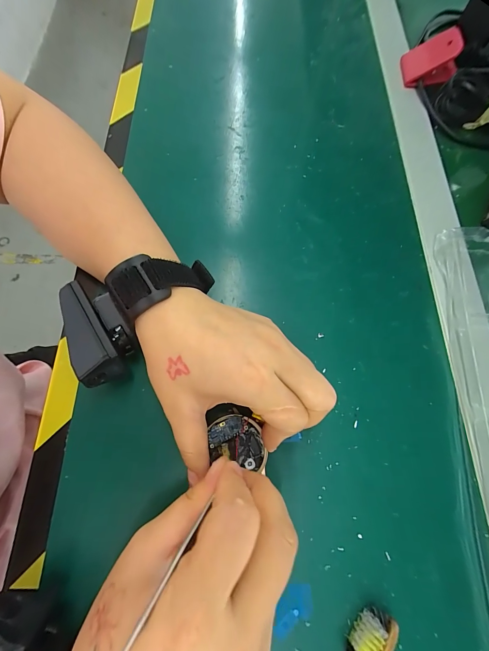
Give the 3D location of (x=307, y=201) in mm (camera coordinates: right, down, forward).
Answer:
(60, -119, 271)

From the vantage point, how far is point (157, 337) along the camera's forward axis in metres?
0.164

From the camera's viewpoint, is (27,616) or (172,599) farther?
(27,616)

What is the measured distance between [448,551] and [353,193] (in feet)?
0.956

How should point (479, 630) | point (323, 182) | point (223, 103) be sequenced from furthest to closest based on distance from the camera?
point (223, 103), point (323, 182), point (479, 630)

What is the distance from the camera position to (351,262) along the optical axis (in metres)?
0.247

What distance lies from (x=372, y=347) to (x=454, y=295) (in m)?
0.086

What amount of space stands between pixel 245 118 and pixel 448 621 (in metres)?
0.434

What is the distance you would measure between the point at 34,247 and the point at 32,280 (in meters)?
0.158

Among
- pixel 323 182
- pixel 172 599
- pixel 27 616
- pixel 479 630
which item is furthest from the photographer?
pixel 323 182

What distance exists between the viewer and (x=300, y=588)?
0.561 ft

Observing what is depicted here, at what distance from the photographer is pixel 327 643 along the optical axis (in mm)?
164

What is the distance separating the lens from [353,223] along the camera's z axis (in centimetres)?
26.4

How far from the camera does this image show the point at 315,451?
7.77 inches

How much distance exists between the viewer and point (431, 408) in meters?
0.210

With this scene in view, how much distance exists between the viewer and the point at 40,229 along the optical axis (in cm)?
21.9

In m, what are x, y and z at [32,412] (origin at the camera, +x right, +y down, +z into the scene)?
(-0.215, 0.088, 0.286)

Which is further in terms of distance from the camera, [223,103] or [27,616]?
[223,103]

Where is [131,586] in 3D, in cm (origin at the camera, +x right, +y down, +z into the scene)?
(-5.0, 11.5, 12.4)

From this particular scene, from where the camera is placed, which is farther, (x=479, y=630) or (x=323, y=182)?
(x=323, y=182)

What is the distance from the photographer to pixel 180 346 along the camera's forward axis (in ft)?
0.515

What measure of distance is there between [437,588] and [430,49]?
505 mm

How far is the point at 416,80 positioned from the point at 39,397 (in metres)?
0.546
